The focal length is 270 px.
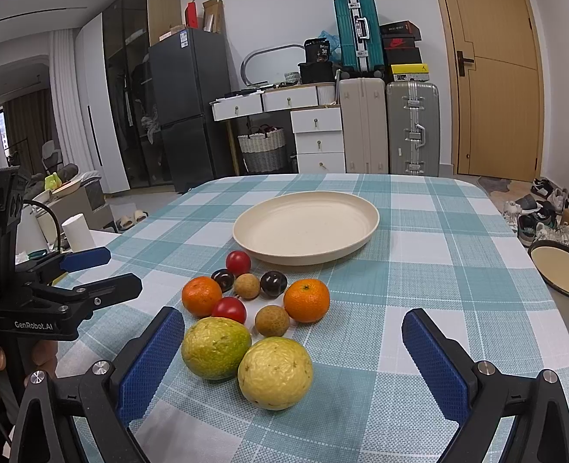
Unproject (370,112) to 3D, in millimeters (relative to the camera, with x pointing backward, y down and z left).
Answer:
(-1596, -808, -577)

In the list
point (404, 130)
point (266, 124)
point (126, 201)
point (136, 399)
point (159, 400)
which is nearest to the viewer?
point (136, 399)

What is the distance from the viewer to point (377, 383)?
163 mm

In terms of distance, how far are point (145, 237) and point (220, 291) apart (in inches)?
11.57

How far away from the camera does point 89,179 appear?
148.6cm

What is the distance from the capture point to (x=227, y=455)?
126 mm

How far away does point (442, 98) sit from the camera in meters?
1.67

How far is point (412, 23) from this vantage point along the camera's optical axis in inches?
51.73

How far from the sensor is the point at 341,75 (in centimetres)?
158.7

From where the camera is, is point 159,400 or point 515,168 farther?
point 515,168

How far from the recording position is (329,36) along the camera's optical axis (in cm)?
157.7

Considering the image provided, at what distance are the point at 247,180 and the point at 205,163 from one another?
1630mm

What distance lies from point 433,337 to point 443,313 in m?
0.17

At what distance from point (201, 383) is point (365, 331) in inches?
5.74

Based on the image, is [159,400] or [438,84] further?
[438,84]

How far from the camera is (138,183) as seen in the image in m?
2.76

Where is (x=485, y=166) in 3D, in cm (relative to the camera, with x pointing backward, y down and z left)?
(-177.9, -58.5, -175.0)

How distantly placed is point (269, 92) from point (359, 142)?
762 mm

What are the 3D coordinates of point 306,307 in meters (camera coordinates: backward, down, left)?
(-0.217, 0.064, -0.018)

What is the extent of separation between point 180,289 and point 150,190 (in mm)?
2855

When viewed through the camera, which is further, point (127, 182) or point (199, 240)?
point (127, 182)

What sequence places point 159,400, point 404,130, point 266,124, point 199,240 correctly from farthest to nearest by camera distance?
point 266,124
point 404,130
point 199,240
point 159,400

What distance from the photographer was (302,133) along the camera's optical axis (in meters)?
1.89
